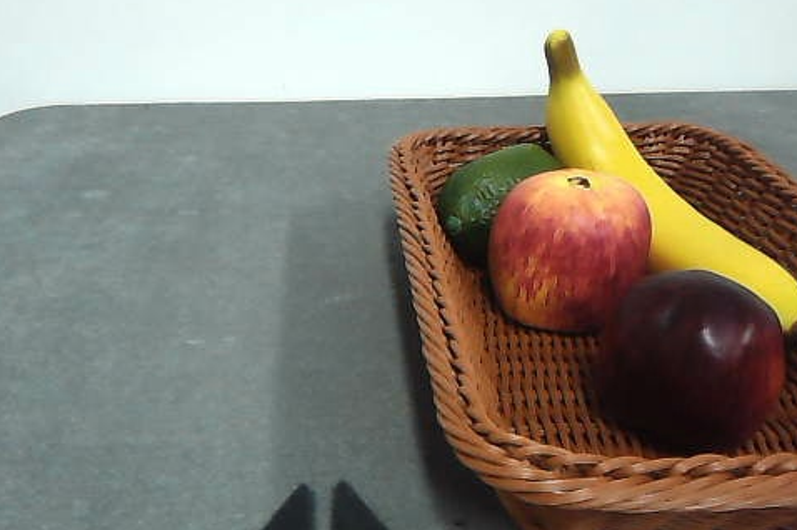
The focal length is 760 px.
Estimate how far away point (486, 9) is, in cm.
66.1
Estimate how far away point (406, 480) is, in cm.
28.7
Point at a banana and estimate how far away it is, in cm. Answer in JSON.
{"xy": [587, 139], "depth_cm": 39.3}
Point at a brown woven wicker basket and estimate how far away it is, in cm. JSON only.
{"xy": [591, 490], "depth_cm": 20.4}
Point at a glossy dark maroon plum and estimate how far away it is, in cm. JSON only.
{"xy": [691, 352], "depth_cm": 24.7}
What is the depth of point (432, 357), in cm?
25.5
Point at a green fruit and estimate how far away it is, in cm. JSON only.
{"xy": [476, 189], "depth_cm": 38.6}
